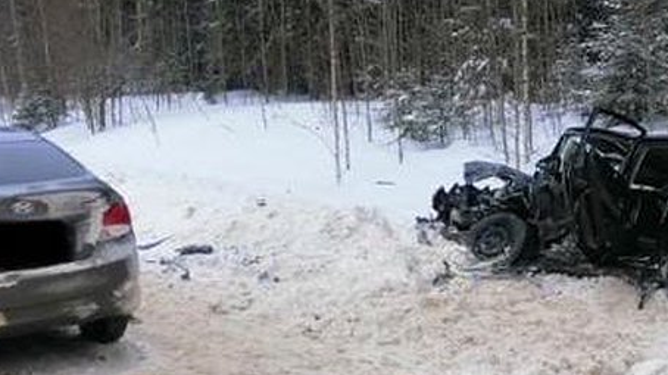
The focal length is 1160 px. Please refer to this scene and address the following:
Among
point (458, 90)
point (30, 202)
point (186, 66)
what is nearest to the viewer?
point (30, 202)

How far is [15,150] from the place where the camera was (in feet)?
26.5

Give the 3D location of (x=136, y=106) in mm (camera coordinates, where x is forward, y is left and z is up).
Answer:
(36420, 6223, 2543)

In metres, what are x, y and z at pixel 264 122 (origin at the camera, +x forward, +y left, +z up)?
(27.65, 1.67, 1.54)

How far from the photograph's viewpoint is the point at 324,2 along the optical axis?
1121 inches

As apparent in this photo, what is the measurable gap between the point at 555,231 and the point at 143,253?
4.73 m

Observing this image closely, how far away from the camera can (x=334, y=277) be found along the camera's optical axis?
9941mm

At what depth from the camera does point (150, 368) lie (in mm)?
7486

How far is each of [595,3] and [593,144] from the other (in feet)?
57.8

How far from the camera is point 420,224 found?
11178 mm

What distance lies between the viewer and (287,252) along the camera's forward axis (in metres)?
11.0

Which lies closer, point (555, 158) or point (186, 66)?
point (555, 158)

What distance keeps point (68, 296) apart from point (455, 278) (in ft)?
11.4

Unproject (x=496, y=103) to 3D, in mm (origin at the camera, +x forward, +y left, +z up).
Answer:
(21699, -3016, 1555)

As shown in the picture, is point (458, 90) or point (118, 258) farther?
point (458, 90)

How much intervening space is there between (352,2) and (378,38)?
256cm

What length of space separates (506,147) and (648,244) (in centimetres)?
933

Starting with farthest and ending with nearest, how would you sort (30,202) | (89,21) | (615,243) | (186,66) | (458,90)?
1. (186,66)
2. (89,21)
3. (458,90)
4. (615,243)
5. (30,202)

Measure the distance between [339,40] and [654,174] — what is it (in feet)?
77.6

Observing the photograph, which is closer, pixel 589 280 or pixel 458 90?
pixel 589 280

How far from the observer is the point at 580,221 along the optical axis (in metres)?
9.03

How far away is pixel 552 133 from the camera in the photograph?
70.4 ft

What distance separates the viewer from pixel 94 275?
7.29 metres
